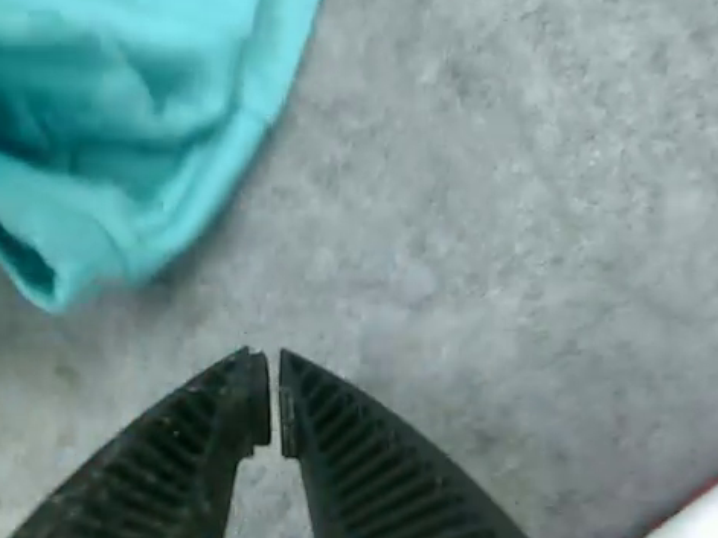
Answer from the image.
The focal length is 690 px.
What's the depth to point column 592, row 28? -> 18.2 centimetres
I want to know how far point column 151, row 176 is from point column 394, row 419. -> 8.3 centimetres
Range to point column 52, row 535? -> 8.3 centimetres
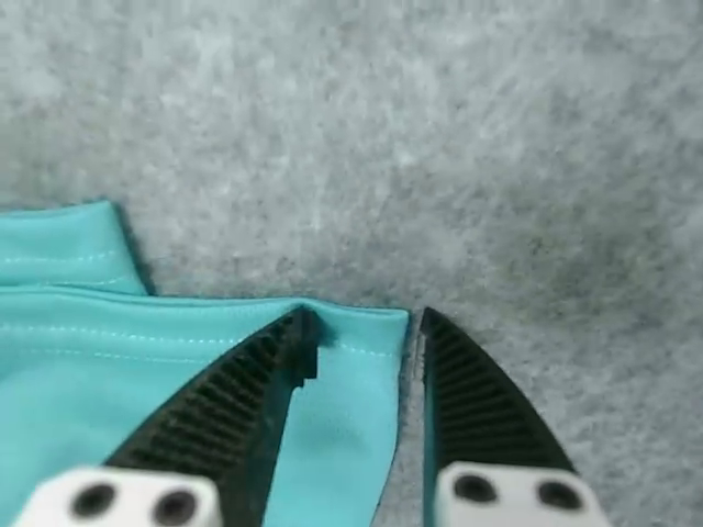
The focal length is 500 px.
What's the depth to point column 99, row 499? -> 7.4 centimetres
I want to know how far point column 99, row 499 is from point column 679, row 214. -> 11.5 centimetres
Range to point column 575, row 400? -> 12.2 centimetres
